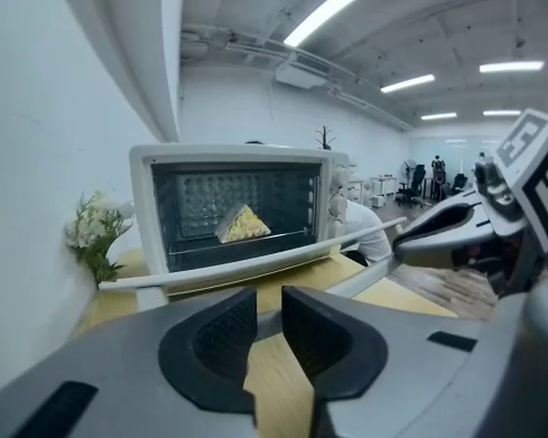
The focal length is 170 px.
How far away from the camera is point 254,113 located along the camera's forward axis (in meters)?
2.960

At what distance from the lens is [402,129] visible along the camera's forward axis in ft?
17.520

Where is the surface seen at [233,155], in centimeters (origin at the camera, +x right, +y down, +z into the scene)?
(-6.1, -9.7, 24.1)

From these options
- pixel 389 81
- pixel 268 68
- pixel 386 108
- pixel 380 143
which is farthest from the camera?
pixel 380 143

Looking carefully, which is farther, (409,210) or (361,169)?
(361,169)

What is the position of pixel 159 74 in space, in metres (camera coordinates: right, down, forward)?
(-0.534, -0.673, 0.530)

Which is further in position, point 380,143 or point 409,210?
point 380,143

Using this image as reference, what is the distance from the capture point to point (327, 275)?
38.5 centimetres

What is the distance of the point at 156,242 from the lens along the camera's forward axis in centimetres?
22.4

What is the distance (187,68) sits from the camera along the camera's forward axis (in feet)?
7.173

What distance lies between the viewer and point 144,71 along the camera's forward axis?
470 mm

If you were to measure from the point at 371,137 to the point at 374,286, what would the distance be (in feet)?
18.909

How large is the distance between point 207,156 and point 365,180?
17.892 ft

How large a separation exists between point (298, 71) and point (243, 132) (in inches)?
62.80

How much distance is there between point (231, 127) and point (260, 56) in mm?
1553

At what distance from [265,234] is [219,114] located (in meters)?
3.186

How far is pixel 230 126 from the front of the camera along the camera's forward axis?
9.236ft

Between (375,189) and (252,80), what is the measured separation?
4.735 m

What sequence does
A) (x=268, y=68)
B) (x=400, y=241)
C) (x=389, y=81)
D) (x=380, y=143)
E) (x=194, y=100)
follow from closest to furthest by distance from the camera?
(x=400, y=241) → (x=194, y=100) → (x=268, y=68) → (x=389, y=81) → (x=380, y=143)

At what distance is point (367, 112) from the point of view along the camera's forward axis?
431.8 centimetres

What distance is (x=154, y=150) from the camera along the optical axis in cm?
18.5

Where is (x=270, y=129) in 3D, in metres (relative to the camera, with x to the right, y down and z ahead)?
(-0.057, -1.832, 3.170)
